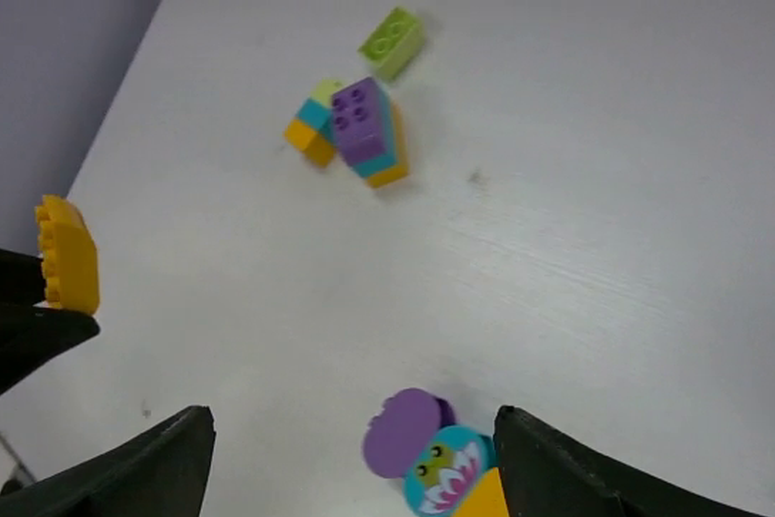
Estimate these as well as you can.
the purple oval plastic brick at (415,413) physical width: 1.4 in.
object length the purple oval plastic brick at (415,413): 2.5 in.
the purple oval plastic brick at (415,413) distance to camera: 14.0 in.
